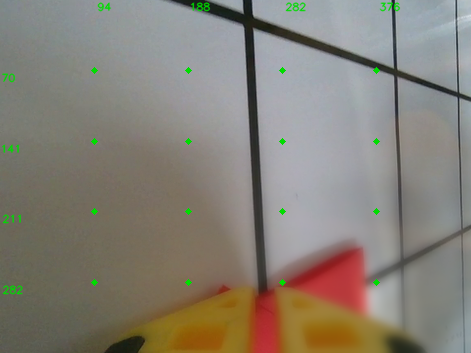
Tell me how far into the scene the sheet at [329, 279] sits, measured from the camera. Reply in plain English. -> Somewhere near 12.2 centimetres.
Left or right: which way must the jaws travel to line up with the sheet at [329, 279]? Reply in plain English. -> Right, as far as I can tell.
